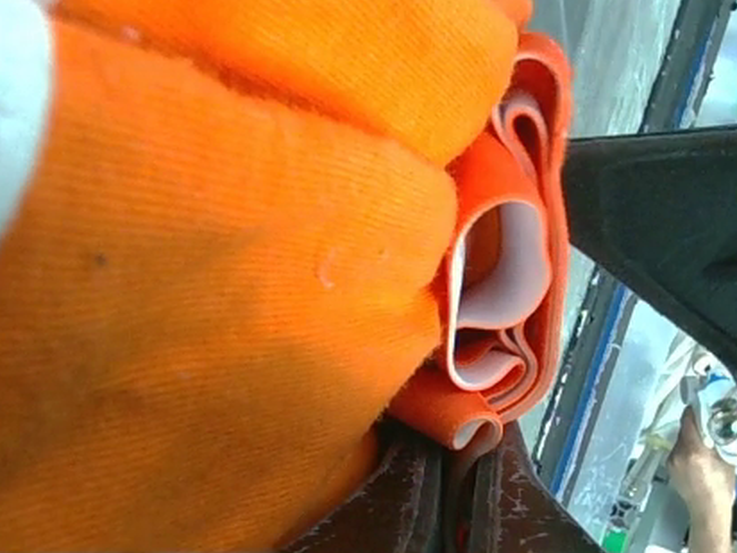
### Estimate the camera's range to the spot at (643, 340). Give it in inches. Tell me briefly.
The distance between the lens and the spot at (643, 340) is 20.7in.

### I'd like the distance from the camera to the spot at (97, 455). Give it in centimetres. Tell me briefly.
The estimated depth of the spot at (97, 455) from the camera is 7.1cm.

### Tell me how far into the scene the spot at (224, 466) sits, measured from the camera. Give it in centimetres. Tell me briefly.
Looking through the camera, the spot at (224, 466) is about 8.2cm away.

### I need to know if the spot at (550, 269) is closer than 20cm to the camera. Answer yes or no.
Yes

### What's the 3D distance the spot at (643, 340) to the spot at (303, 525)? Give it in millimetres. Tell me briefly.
Taking depth into account, the spot at (643, 340) and the spot at (303, 525) are 473mm apart.

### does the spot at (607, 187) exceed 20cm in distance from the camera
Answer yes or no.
No

